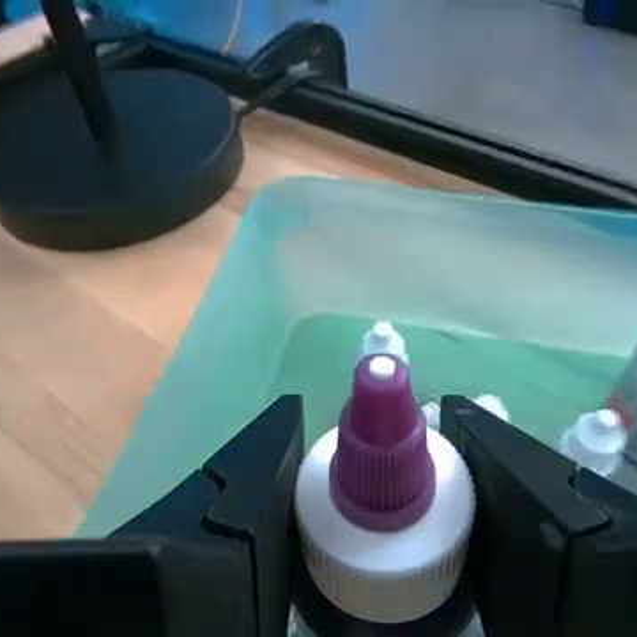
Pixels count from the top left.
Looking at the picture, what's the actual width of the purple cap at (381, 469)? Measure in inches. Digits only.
0.5
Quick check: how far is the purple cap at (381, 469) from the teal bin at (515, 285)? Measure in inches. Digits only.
8.0
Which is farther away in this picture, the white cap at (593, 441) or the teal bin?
teal bin
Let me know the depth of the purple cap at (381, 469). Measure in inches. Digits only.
3.0
